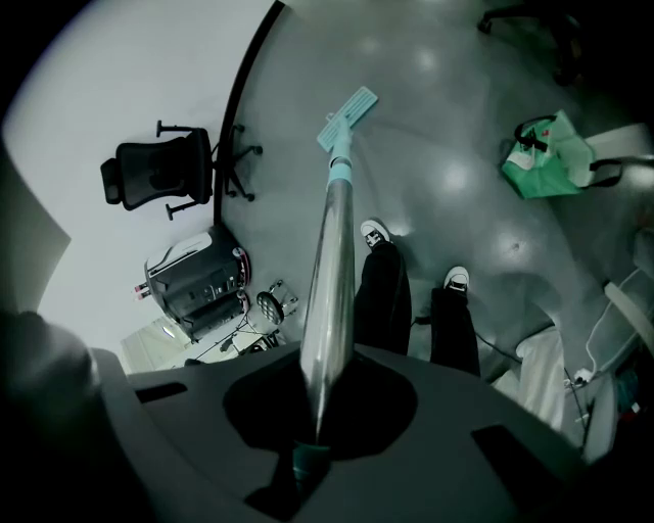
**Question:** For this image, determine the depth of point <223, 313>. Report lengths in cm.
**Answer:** 202.0 cm

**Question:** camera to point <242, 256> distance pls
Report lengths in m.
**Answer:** 1.605 m

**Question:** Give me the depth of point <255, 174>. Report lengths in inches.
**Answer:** 43.0 in

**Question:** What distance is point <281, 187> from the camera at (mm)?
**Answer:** 998 mm

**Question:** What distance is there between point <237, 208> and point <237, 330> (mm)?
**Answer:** 1974 mm

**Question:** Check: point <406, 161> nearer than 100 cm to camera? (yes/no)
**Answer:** yes

